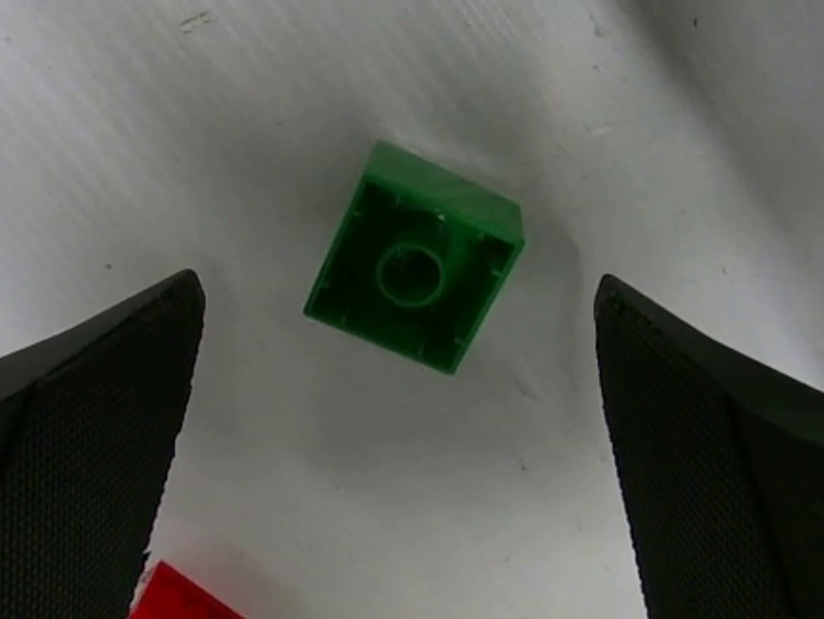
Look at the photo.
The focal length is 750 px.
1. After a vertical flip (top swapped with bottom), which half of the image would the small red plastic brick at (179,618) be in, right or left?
left
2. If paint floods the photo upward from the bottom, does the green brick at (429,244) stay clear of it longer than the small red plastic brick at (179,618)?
yes
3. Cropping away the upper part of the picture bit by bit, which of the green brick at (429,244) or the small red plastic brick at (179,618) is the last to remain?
the small red plastic brick
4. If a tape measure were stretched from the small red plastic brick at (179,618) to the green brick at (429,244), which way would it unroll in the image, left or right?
right
